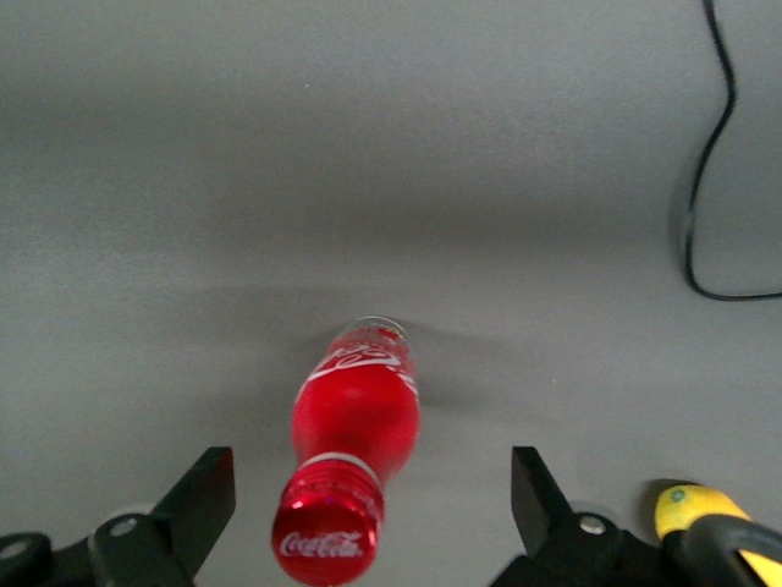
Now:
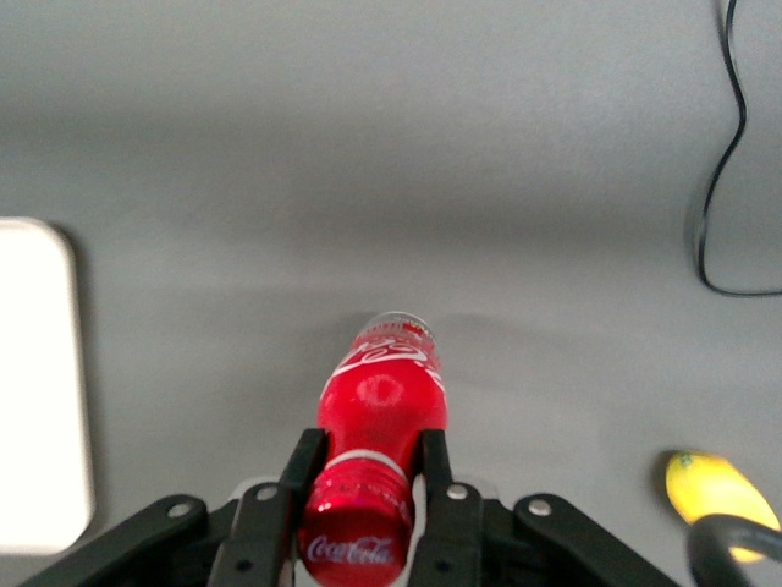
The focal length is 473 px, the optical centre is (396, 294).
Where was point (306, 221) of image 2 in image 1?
[223, 224]
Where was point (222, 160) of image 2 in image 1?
[120, 152]
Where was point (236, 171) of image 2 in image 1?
[137, 165]
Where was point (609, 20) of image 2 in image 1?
out of view
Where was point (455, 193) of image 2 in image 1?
[400, 187]
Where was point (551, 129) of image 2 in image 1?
[512, 108]
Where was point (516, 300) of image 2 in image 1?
[476, 311]
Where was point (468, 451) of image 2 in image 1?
[426, 490]
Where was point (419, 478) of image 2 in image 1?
moved
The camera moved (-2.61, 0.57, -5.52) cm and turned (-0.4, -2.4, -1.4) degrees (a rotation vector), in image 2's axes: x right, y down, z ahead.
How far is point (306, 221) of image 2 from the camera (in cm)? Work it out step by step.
Match in image 1: (223, 224)
Lens distortion: small
With the camera's turn undone = (223, 224) rotated by (0.4, 2.4, 1.4) degrees = (247, 218)
Parallax in x = 247 - 306 = -59 px
Pixels from centre = 247 - 396 = -149 px
Depth = (focal length · move right - pixels from centre · move ahead) / parallax = (473 · (-2.61) - (-149) · (-5.52)) / (-59) = (-1234.53 - 822.48) / (-59) = -2057.01 / (-59) = 34.9 cm
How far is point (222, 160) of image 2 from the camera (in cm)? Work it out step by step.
Match in image 1: (120, 152)
Lens distortion: small
With the camera's turn undone = (120, 152) rotated by (0.4, 2.4, 1.4) degrees = (149, 145)
Parallax in x = 149 - 222 = -73 px
Pixels from centre = 149 - 396 = -247 px
Depth = (focal length · move right - pixels from centre · move ahead) / parallax = (473 · (-2.61) - (-247) · (-5.52)) / (-73) = (-1234.53 - 1363.44) / (-73) = -2597.97 / (-73) = 35.6 cm
